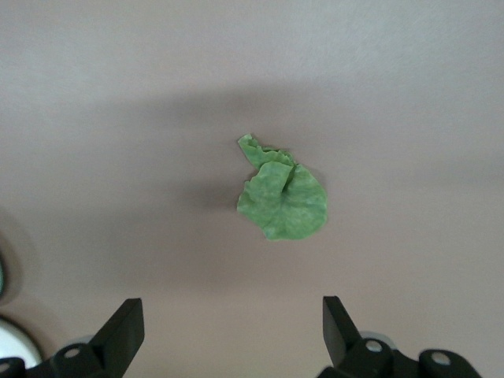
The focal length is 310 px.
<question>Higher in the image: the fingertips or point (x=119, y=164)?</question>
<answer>point (x=119, y=164)</answer>
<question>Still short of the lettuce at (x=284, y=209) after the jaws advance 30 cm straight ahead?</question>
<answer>no</answer>
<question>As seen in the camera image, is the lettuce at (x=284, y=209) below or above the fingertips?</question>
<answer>above</answer>
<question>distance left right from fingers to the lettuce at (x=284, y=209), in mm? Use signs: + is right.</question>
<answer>+51</answer>
